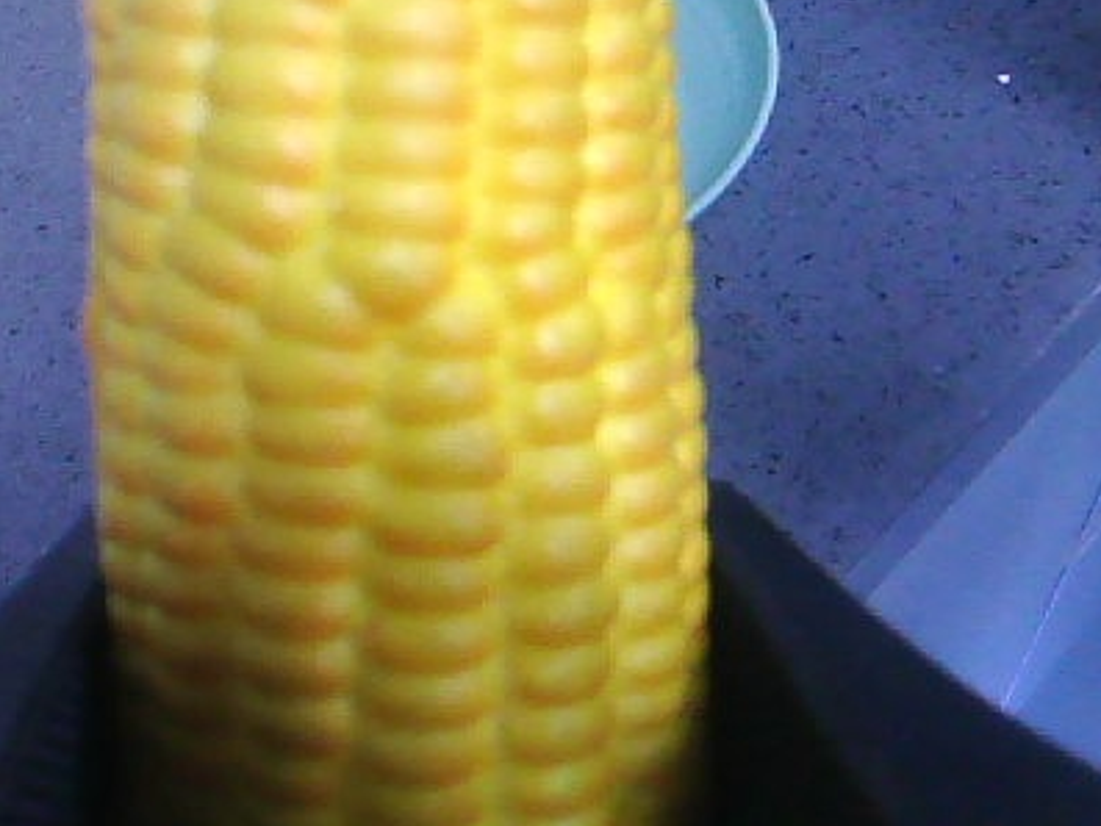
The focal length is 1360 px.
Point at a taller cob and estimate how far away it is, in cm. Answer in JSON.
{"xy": [392, 339], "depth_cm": 8.6}
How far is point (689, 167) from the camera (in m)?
0.467
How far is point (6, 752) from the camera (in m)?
0.078
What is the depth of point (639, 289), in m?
0.093
